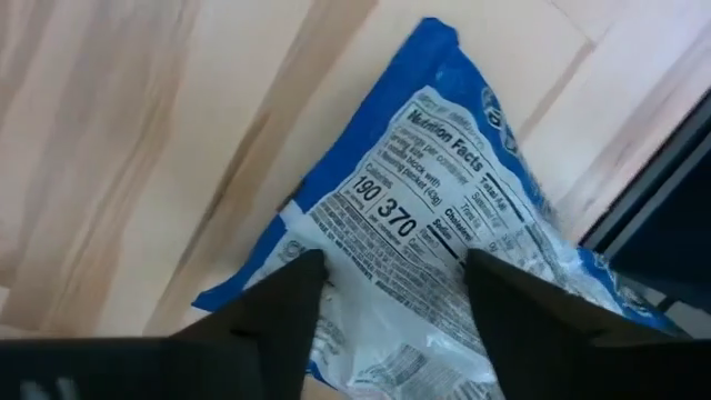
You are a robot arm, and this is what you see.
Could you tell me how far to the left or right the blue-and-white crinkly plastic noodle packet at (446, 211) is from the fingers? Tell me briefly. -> 14 millimeters right.
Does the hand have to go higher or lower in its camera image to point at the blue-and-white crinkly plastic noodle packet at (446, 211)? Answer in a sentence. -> Go up.
